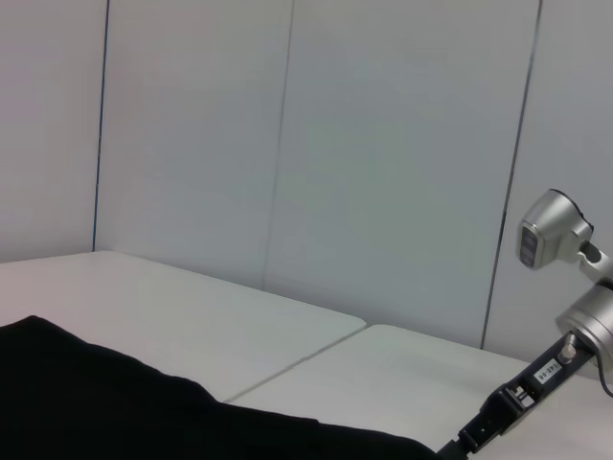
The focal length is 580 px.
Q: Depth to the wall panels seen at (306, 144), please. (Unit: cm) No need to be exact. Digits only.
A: 96
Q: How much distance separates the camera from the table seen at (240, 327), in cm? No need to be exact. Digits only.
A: 81
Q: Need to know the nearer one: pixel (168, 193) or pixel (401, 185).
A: pixel (401, 185)
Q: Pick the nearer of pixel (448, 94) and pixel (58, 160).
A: pixel (448, 94)
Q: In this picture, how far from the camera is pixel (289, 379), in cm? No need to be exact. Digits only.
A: 66
